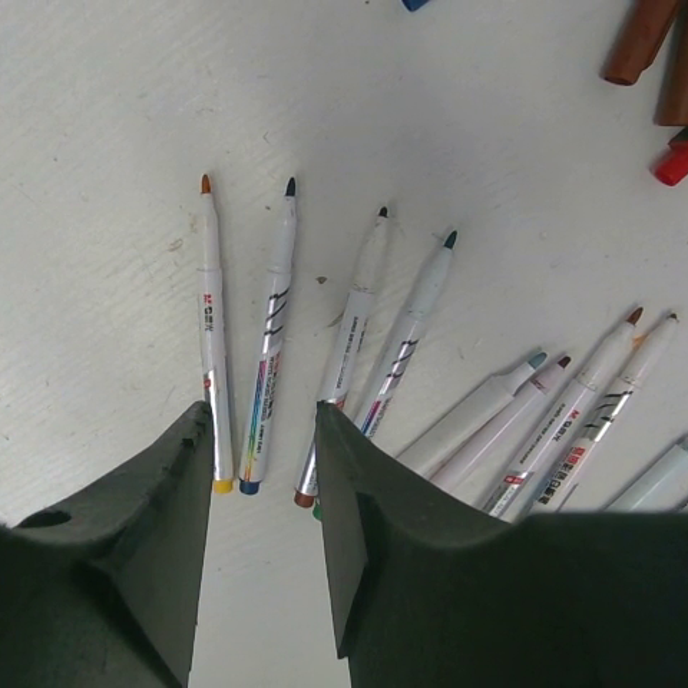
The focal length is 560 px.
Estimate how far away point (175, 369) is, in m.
0.241
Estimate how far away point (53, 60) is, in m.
0.208
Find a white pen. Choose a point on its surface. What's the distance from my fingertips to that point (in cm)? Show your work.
Where the fingertips would meet: at (265, 414), depth ≈ 14.9 cm
White pen: at (254, 465), depth ≈ 24.6 cm
Ahead = object depth − fingertip depth = 24.6 − 14.9 = 9.7 cm
Right of the fingertips ≈ -0.6 cm
Down from the fingertips ≈ 3.4 cm
Straight-line distance = √(ahead² + right² + down²) = √(9.7² + (-0.6)² + 3.4²) = 10.3 cm
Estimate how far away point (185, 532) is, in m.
0.097
